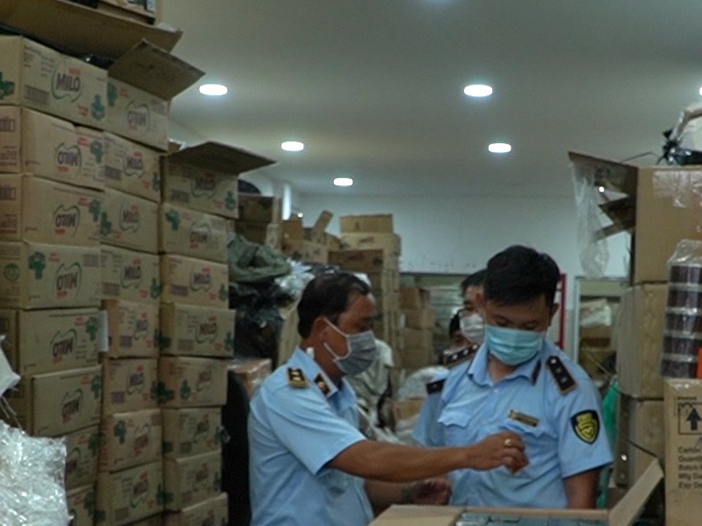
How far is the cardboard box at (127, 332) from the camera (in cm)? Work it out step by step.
Edge pixels: (131, 300), (131, 358)
Physical span ≈ 17.4 cm
Span in the image = 358 − 300 = 58 px
Focal length ≈ 1190 px
Depth = focal length × physical span / span in the image = 1190 × 17.4 / 58 = 357.0 cm
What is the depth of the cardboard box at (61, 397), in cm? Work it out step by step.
Edge pixels: (8, 404), (102, 389)
Physical span ≈ 24.0 cm
Span in the image = √((102 − 8)² + (404 − 389)²) = 95 px
Depth = focal length × physical span / span in the image = 1190 × 24.0 / 95 = 300.6 cm
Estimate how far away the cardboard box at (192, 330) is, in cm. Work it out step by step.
Edge pixels: (159, 330), (234, 330)
Physical span ≈ 26.2 cm
Span in the image = 234 − 159 = 75 px
Depth = focal length × physical span / span in the image = 1190 × 26.2 / 75 = 415.7 cm
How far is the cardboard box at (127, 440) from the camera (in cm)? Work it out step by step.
Edge pixels: (130, 411), (130, 467)
Physical span ≈ 16.9 cm
Span in the image = 467 − 411 = 56 px
Depth = focal length × physical span / span in the image = 1190 × 16.9 / 56 = 359.1 cm
